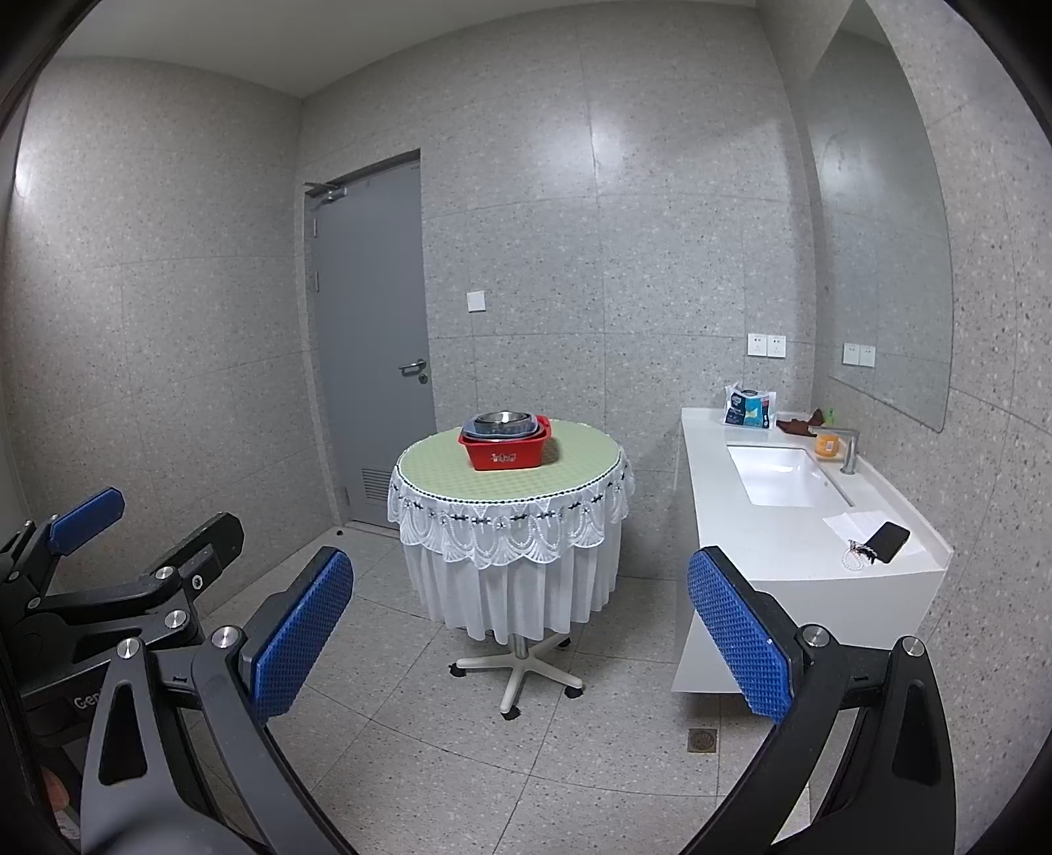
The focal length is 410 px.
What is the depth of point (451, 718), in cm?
108.9
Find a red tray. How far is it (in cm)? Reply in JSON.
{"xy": [513, 452], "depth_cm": 90.4}
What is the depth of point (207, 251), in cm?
136.5
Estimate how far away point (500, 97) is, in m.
1.34
